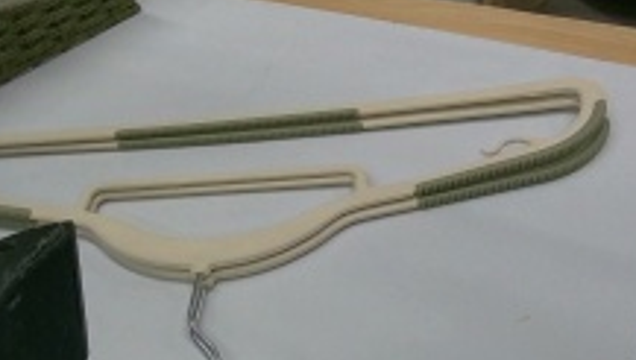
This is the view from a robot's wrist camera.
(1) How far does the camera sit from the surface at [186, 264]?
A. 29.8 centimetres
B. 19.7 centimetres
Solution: A
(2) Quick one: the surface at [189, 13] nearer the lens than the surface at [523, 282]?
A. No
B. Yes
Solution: A
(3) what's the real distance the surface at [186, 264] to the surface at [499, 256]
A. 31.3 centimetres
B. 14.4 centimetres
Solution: B
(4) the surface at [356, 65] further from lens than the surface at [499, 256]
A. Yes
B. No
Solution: A
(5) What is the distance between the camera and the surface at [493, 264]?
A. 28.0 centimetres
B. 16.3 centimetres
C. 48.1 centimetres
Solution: A
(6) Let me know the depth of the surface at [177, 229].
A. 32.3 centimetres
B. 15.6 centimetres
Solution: A
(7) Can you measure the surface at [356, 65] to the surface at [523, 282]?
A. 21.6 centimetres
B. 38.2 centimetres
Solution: A
